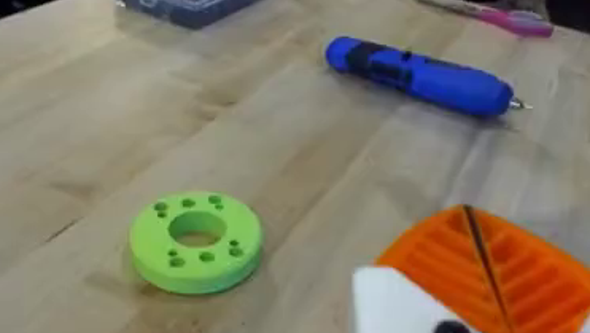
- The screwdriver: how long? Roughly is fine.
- 211 millimeters.
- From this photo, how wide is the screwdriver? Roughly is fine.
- 43 millimeters.
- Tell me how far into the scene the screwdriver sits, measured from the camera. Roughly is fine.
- 608 millimeters.
